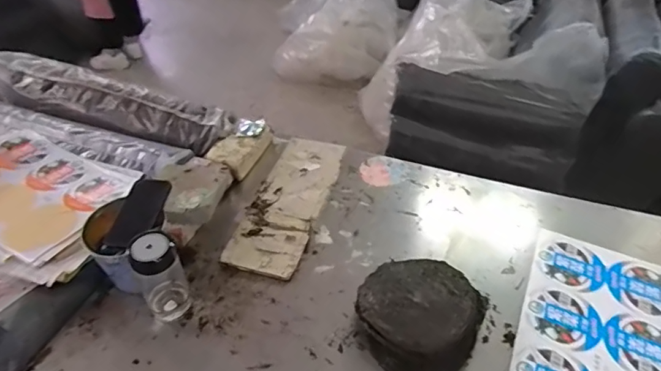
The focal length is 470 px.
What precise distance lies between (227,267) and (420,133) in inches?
42.82

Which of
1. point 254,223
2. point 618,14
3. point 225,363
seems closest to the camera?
point 225,363

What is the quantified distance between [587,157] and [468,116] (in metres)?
0.53

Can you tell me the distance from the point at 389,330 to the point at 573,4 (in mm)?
1835

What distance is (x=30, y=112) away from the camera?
1296mm

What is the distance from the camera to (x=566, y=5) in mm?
2038

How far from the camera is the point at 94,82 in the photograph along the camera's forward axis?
53.12 inches

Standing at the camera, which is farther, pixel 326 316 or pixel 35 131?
pixel 35 131

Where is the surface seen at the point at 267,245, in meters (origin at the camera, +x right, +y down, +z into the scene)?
(-0.134, 0.128, 1.002)

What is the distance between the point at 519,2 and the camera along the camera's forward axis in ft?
7.04

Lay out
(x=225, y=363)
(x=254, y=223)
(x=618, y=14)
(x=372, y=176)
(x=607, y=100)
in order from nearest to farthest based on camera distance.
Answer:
(x=225, y=363) < (x=254, y=223) < (x=372, y=176) < (x=607, y=100) < (x=618, y=14)

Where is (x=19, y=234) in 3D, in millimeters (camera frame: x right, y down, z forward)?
(-665, 105, 1003)

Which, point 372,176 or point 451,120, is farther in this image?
point 451,120

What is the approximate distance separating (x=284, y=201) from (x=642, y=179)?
61.40 inches

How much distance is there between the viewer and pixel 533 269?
3.187ft

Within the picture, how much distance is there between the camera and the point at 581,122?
164.7 cm

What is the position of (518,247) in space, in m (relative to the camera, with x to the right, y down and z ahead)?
(0.407, 0.135, 1.017)

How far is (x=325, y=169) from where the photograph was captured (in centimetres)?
118.3

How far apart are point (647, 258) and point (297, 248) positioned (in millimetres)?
747

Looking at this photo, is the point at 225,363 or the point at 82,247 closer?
the point at 225,363

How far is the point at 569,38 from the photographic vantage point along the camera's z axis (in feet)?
5.14

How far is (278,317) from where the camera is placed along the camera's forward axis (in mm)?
890

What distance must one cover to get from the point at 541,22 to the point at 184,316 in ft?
6.54
